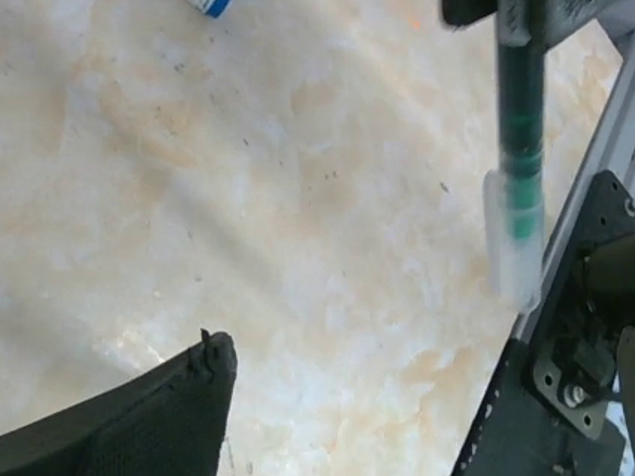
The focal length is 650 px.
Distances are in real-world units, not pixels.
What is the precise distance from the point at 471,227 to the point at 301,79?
128 millimetres

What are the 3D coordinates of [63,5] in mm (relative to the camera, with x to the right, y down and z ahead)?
(-97, -91, 275)

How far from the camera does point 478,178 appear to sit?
1.266 ft

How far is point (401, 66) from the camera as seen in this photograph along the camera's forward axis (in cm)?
37.5

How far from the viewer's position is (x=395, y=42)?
378 mm

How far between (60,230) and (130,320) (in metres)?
0.040

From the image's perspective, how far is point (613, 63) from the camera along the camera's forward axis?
1.740 feet

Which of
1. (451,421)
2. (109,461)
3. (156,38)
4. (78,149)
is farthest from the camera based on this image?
(451,421)

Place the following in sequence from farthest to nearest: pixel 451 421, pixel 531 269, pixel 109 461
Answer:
1. pixel 451 421
2. pixel 531 269
3. pixel 109 461

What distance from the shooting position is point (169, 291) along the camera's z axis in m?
0.264

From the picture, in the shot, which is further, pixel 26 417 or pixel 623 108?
pixel 623 108

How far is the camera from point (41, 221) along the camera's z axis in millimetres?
247

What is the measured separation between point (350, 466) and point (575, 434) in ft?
0.524

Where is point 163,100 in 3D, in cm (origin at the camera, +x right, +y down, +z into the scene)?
(-6.2, -5.7, 28.6)

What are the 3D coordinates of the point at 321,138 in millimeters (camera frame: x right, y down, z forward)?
(4, -50, 328)

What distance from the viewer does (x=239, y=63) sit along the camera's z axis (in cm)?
31.3

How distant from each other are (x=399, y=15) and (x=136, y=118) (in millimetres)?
183

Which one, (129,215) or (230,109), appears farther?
(230,109)

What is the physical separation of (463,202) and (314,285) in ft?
0.397

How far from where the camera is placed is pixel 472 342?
0.346 metres

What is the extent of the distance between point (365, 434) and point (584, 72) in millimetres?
360

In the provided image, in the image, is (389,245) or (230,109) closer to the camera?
(230,109)

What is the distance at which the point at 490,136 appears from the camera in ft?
1.324
